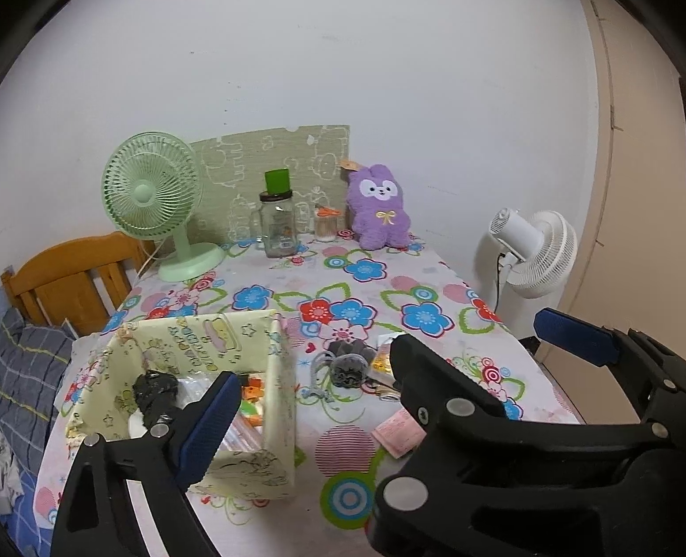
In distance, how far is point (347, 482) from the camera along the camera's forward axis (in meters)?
0.189

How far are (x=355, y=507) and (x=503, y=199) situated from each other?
91.2 cm

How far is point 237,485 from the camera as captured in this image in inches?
5.58

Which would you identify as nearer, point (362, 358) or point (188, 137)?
point (362, 358)

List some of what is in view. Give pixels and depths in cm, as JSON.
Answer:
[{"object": "black crumpled bag", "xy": [156, 395], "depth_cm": 19.1}]

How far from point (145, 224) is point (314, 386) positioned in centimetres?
42.4

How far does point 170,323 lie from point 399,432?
10.06 inches

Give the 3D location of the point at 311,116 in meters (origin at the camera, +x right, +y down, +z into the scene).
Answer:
(-0.075, -0.394, 0.571)

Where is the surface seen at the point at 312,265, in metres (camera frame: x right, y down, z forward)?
(-0.061, -0.026, 0.545)

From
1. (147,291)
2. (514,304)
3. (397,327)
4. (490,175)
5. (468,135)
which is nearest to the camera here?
(397,327)

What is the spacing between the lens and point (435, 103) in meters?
0.588

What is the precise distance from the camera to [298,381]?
29.3 centimetres

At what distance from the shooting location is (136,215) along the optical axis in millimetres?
384

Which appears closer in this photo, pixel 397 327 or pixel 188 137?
pixel 397 327

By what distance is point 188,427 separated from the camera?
0.068 m

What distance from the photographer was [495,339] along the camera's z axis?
342mm

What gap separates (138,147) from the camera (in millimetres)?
334

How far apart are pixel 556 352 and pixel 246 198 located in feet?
4.919
